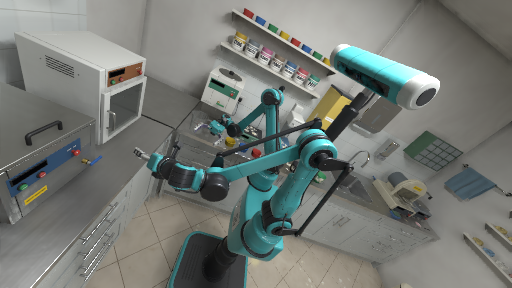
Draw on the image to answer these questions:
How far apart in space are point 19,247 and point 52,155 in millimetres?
288

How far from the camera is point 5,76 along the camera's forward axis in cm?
78.3

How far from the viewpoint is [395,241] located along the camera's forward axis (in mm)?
2083

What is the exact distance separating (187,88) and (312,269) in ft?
7.732

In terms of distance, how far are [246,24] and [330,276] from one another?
2710mm

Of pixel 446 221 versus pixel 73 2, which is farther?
pixel 446 221

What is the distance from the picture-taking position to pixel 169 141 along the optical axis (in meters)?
1.424

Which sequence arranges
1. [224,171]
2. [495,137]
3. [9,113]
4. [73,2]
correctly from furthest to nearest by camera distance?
[495,137] > [73,2] > [9,113] > [224,171]

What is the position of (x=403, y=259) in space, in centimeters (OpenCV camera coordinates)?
(181.7, 142.3, 222.1)

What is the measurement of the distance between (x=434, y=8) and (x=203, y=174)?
6.874 feet

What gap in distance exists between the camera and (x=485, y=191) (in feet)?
5.868

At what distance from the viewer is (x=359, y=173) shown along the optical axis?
2307 mm

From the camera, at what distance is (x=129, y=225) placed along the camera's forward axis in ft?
5.008

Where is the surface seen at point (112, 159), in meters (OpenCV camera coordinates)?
(-0.730, 0.079, 0.917)

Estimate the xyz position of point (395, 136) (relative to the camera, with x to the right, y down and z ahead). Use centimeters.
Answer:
(155.0, -8.3, 200.3)

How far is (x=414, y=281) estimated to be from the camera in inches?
80.52

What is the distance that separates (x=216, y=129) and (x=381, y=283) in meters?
2.901

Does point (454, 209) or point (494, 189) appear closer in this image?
point (494, 189)

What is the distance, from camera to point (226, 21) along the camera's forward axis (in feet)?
4.880

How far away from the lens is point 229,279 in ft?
4.421

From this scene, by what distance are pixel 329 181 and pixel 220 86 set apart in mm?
1356

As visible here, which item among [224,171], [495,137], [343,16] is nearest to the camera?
[224,171]

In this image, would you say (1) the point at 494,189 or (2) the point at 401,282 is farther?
(2) the point at 401,282
